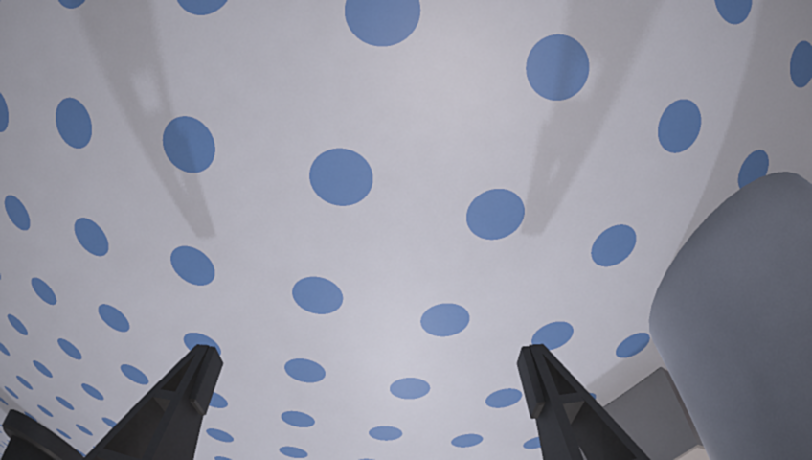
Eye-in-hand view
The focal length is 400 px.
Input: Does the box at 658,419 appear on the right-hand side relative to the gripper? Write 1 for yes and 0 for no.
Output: 1
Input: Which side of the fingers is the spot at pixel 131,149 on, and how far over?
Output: Left by 6.0 cm.
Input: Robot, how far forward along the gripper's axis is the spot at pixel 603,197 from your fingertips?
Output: 2.0 cm.
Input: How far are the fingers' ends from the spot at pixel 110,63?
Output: 9.8 cm.
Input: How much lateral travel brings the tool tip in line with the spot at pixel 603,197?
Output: Right by 6.2 cm.
